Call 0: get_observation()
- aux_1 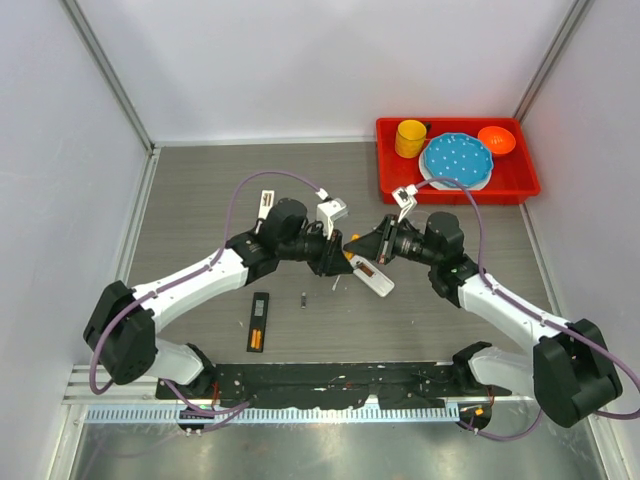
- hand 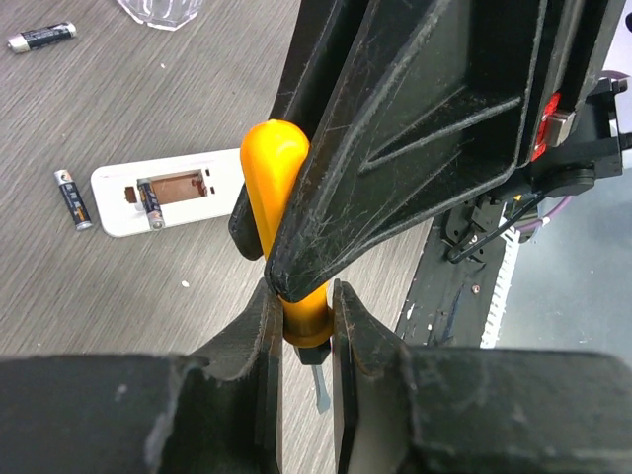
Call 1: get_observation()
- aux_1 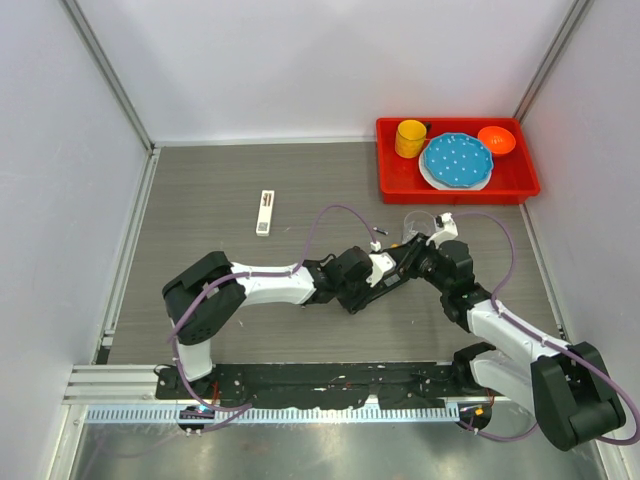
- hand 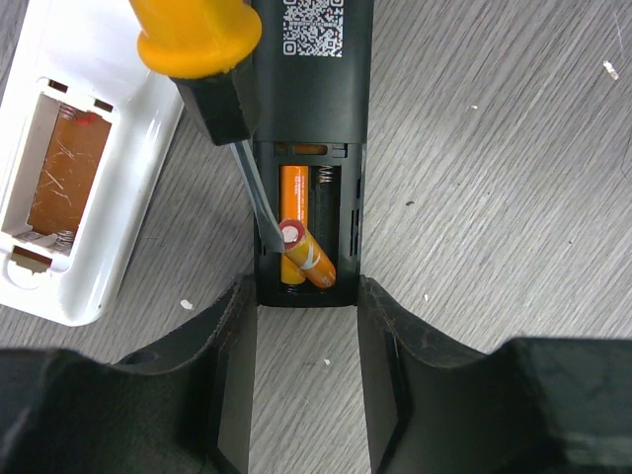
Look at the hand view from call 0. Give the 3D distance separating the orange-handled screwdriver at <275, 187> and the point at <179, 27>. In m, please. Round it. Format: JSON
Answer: {"estimate_m": 0.30}
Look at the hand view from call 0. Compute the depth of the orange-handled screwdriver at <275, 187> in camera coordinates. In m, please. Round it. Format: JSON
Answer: {"estimate_m": 0.09}
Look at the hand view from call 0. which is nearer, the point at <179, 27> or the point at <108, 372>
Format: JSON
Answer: {"estimate": "point at <108, 372>"}
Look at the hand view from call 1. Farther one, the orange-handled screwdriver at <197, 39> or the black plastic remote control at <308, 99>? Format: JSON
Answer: {"estimate": "black plastic remote control"}
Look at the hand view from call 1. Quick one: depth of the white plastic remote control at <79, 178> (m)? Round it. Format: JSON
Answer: {"estimate_m": 0.13}
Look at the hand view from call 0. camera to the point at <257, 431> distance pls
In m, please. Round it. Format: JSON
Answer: {"estimate_m": 0.06}
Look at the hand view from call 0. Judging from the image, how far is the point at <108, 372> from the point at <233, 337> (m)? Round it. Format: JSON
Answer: {"estimate_m": 0.06}
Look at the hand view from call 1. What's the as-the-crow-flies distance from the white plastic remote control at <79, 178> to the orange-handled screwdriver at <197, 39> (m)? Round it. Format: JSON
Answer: {"estimate_m": 0.10}
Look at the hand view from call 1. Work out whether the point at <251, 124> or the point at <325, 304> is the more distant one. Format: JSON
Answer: {"estimate": "point at <325, 304>"}
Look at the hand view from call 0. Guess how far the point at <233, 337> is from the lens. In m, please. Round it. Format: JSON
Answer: {"estimate_m": 0.09}
